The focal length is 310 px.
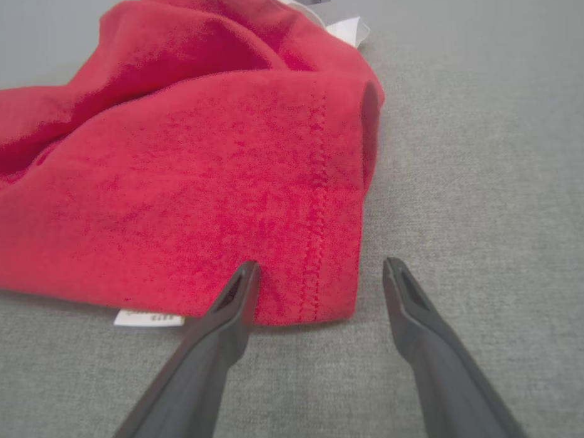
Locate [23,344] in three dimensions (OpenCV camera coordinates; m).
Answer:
(-0.113, 0.053, 0.135)

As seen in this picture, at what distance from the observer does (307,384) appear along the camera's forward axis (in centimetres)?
9.5

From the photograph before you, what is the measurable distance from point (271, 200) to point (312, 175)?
0.68 inches

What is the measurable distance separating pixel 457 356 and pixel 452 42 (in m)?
0.20

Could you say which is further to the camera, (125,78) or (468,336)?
(125,78)

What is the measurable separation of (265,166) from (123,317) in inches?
3.22

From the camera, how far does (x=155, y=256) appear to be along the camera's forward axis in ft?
0.39

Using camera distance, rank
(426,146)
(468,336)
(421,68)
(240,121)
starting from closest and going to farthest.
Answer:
(468,336)
(240,121)
(426,146)
(421,68)

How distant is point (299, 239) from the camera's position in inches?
4.19

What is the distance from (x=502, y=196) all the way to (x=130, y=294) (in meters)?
0.14

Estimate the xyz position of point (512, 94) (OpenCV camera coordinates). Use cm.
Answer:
(10.8, -6.1, 14.1)

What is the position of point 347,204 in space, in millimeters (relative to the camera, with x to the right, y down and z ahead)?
(19, -5, 104)

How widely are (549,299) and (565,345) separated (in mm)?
13

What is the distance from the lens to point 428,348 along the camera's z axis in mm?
68

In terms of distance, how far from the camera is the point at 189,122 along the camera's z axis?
118 millimetres

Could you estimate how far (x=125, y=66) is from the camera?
0.14 m

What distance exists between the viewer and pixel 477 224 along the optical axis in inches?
4.14

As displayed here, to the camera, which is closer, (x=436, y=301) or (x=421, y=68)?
(x=436, y=301)

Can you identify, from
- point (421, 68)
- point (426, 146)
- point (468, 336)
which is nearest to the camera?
point (468, 336)

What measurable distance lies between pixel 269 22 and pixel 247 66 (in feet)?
0.09

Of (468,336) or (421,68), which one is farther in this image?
(421,68)

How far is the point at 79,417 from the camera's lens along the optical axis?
4.37 inches

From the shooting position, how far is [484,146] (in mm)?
124
